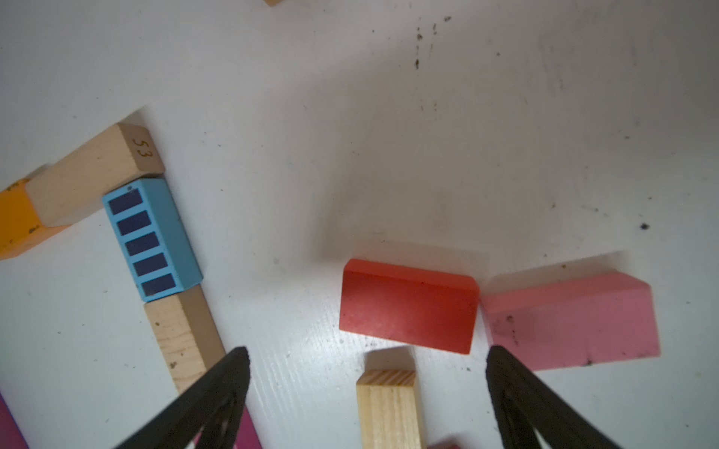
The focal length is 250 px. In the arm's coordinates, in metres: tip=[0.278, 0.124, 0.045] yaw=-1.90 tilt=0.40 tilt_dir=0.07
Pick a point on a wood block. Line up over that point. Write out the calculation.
Wood block: at (387, 383)
Going straight down, the gripper lands at: (373, 328)
Offset right in the picture ≈ 0.006 m
Offset up in the picture ≈ -0.031 m
Picture right, in the arm's axes = (cos(yaw), sin(yaw)) = (cos(-1.90), sin(-1.90)) = (-0.323, -0.946)
Picture up, in the arm's axes = (-sin(yaw), cos(yaw)) = (0.946, -0.323)
Move = offset right × picture right + offset up × picture up = 0.006 × (-0.323, -0.946) + (-0.031) × (0.946, -0.323) = (-0.031, 0.004) m
Target = tip + move = (0.278, 0.124) + (-0.031, 0.004) = (0.247, 0.128) m
Length of the move = √((-0.031)² + 0.004²) = 0.031 m
Lined up before the move (within 0.02 m)? 0.031 ≥ 0.02, so no
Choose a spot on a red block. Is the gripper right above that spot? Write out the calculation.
Red block: at (409, 307)
Going straight down, the gripper lands at: (373, 328)
Offset right in the picture ≈ 0.016 m
Offset up in the picture ≈ 0.011 m
Picture right, in the arm's axes = (cos(yaw), sin(yaw)) = (cos(-1.90), sin(-1.90)) = (-0.323, -0.946)
Picture up, in the arm's axes = (-sin(yaw), cos(yaw)) = (0.946, -0.323)
Move = offset right × picture right + offset up × picture up = 0.016 × (-0.323, -0.946) + 0.011 × (0.946, -0.323) = (0.005, -0.019) m
Target = tip + move = (0.278, 0.124) + (0.005, -0.019) = (0.283, 0.105) m
Length of the move = √(0.005² + (-0.019)²) = 0.01965 m
Lined up (within 0.02 m)? 0.01965 < 0.02, so yes
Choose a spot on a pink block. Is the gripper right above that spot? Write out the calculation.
Pink block: at (571, 323)
Going straight down, the gripper lands at: (373, 328)
Offset right in the picture ≈ 0.083 m
Offset up in the picture ≈ 0.010 m
Picture right, in the arm's axes = (cos(yaw), sin(yaw)) = (cos(-1.90), sin(-1.90)) = (-0.323, -0.946)
Picture up, in the arm's axes = (-sin(yaw), cos(yaw)) = (0.946, -0.323)
Move = offset right × picture right + offset up × picture up = 0.083 × (-0.323, -0.946) + 0.010 × (0.946, -0.323) = (-0.017, -0.082) m
Target = tip + move = (0.278, 0.124) + (-0.017, -0.082) = (0.261, 0.042) m
Length of the move = √((-0.017)² + (-0.082)²) = 0.084 m
Lined up (within 0.02 m)? 0.084 ≥ 0.02, so no
